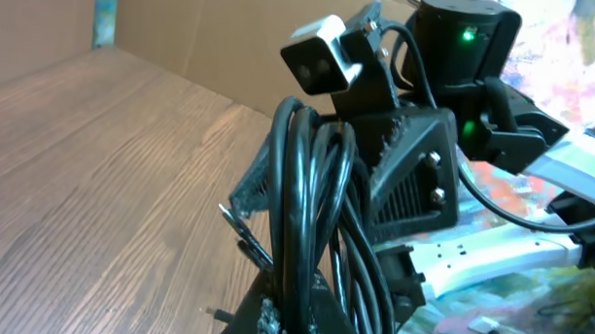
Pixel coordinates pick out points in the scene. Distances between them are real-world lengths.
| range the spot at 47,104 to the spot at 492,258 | 32 in |
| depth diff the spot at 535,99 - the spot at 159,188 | 10 in |
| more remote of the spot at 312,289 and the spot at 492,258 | the spot at 492,258 |
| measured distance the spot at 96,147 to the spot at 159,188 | 6 in |
